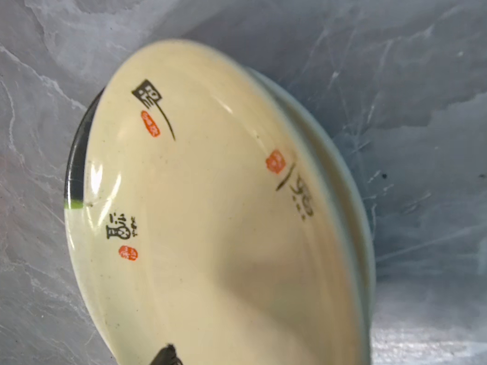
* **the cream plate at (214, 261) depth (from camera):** 12.5 centimetres.
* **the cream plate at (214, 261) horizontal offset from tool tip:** 1.7 centimetres to the left.
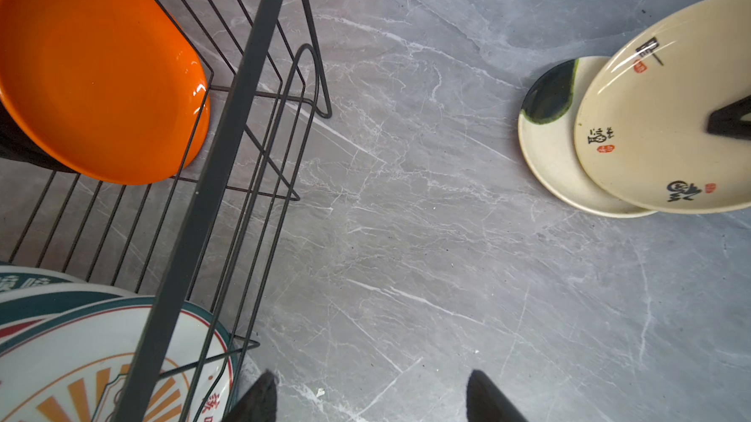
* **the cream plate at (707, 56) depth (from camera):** 22.7 centimetres.
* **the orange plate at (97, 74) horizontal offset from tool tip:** 21.0 centimetres to the left.
